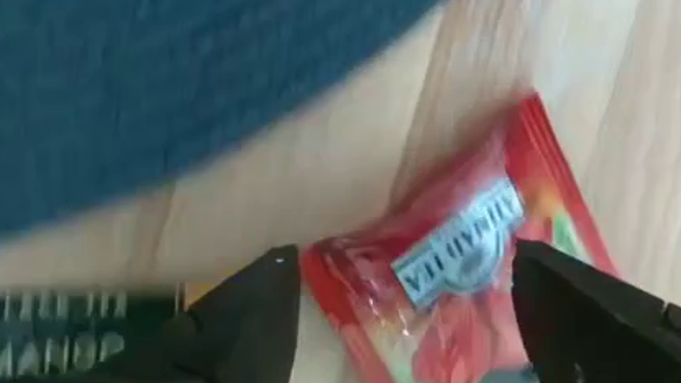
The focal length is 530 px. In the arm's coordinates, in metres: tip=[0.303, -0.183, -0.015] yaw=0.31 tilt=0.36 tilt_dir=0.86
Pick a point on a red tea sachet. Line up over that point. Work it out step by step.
Red tea sachet: at (453, 272)
Spot straight below the gripper: (399, 256)
Gap right in the picture ≈ 0.006 m
Gap up in the picture ≈ 0.000 m
Picture right, in the arm's axes = (cos(yaw), sin(yaw)) = (cos(0.31), sin(0.31)) = (0.952, 0.305)
Picture up, in the arm's axes = (-sin(yaw), cos(yaw)) = (-0.305, 0.952)
Move = gap right × picture right + gap up × picture up = 0.006 × (0.952, 0.305) + 0.000 × (-0.305, 0.952) = (0.006, 0.002) m
New position = tip + move = (0.303, -0.183) + (0.006, 0.002) = (0.309, -0.181) m
Distance to move = √(0.006² + 0.002²) = 0.006 m
Already lined up (within 0.02 m)? 0.006 < 0.02, so yes
